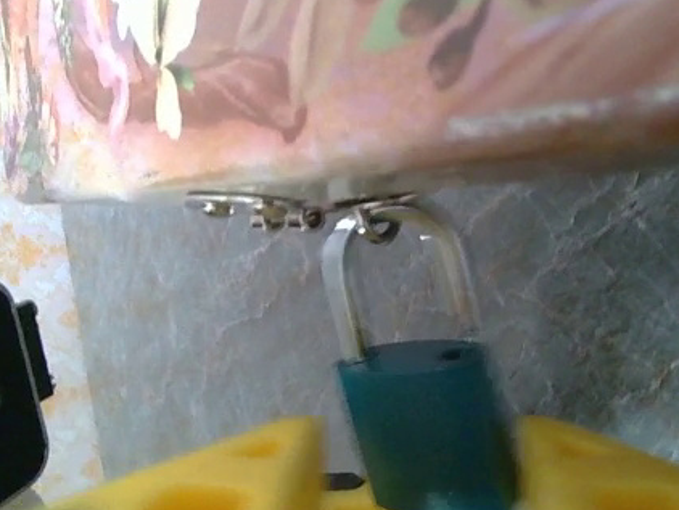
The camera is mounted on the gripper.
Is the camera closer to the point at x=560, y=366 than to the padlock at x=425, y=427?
No
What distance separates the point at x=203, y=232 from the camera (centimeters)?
Approx. 30.5 cm
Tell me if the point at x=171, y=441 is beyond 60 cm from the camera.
No
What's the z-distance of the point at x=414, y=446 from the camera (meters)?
Approx. 0.091 m
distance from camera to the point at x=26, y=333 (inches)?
Approx. 5.6 in
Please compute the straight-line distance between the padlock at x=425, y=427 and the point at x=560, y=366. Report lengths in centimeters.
Approx. 5.9 cm
